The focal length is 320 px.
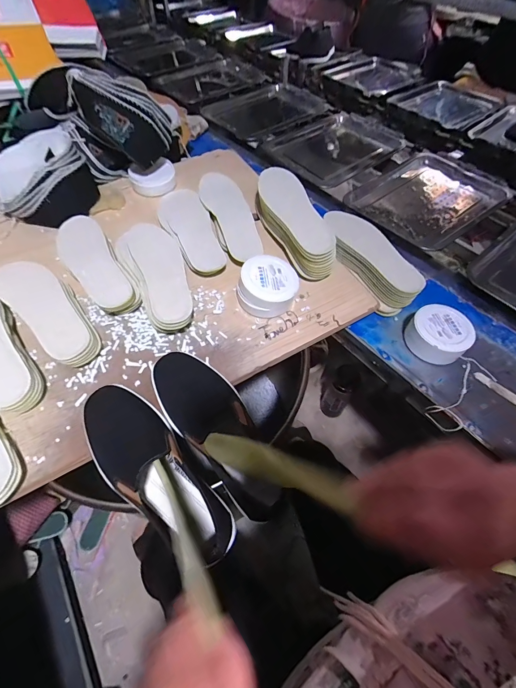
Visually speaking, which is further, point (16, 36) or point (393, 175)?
point (393, 175)

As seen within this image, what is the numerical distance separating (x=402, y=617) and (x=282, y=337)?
38.4 cm

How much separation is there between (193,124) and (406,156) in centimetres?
71.0

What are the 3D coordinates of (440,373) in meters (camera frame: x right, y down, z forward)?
(0.327, 0.053, 0.568)

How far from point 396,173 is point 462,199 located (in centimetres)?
23.4

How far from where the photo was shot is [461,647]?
0.215 meters

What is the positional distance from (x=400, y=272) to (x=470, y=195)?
0.464 metres

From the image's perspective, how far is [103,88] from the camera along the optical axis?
2.080 feet

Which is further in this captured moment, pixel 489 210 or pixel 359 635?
pixel 489 210

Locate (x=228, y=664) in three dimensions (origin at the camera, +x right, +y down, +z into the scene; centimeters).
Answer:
(-1.7, 19.1, 18.9)

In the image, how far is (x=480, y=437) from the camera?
0.501m

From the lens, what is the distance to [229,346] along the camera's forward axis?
1.778ft

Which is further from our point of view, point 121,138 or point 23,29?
point 23,29

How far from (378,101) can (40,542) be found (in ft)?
5.906

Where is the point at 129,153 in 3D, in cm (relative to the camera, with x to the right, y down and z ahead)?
(-27.2, -40.4, 67.3)

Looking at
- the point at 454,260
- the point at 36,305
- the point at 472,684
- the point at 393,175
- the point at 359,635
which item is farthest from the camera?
the point at 454,260

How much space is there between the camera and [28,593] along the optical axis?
728mm

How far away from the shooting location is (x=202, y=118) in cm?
107.2

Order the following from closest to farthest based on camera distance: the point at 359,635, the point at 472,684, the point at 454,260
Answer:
1. the point at 472,684
2. the point at 359,635
3. the point at 454,260

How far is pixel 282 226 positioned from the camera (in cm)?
61.7

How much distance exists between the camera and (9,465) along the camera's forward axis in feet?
1.342

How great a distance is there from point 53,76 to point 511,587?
3.898ft

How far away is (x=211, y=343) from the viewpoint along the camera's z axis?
0.540 metres
